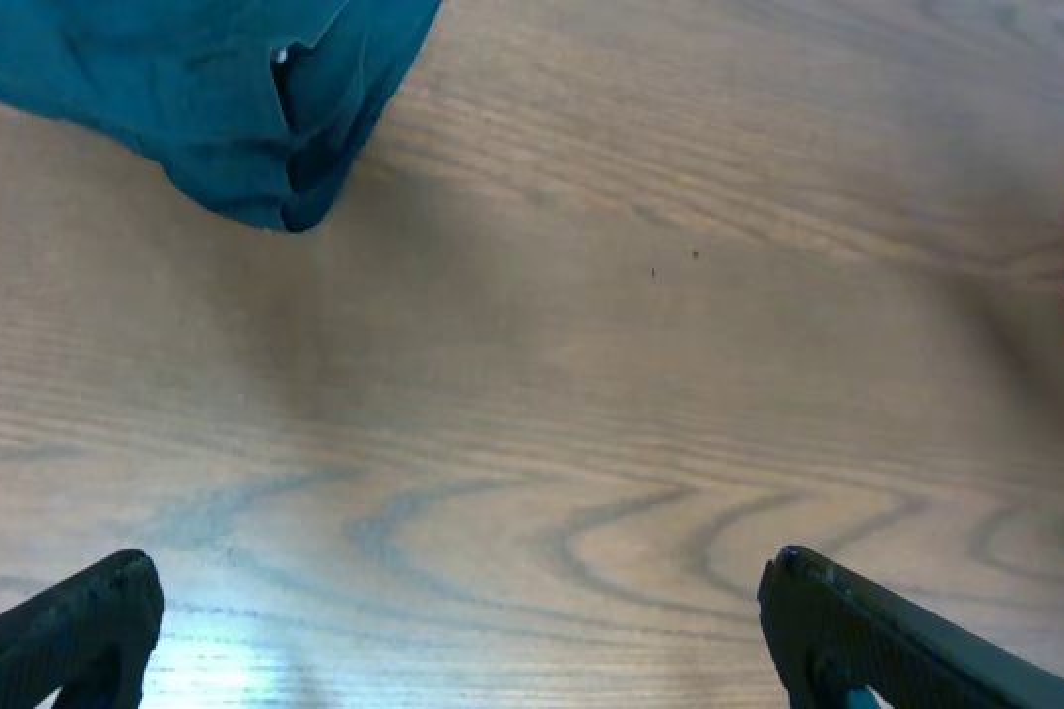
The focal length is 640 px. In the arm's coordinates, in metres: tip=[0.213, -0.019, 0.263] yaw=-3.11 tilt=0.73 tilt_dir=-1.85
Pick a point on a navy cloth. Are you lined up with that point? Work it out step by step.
Navy cloth: at (154, 69)
Where the gripper would land if it went straight down: (327, 522)
Gap right in the picture ≈ -0.100 m
Gap up in the picture ≈ 0.213 m
Picture right, in the arm's axes = (cos(yaw), sin(yaw)) = (cos(-3.11), sin(-3.11)) = (-1.000, -0.032)
Picture up, in the arm's axes = (-sin(yaw), cos(yaw)) = (0.032, -1.000)
Move = gap right × picture right + gap up × picture up = -0.100 × (-1.000, -0.032) + 0.213 × (0.032, -1.000) = (0.107, -0.210) m
Goal = tip + move = (0.213, -0.019) + (0.107, -0.210) = (0.320, -0.229) m
Length of the move = √(0.107² + (-0.210)²) = 0.236 m
Lined up (within 0.02 m)? 0.236 ≥ 0.02, so no
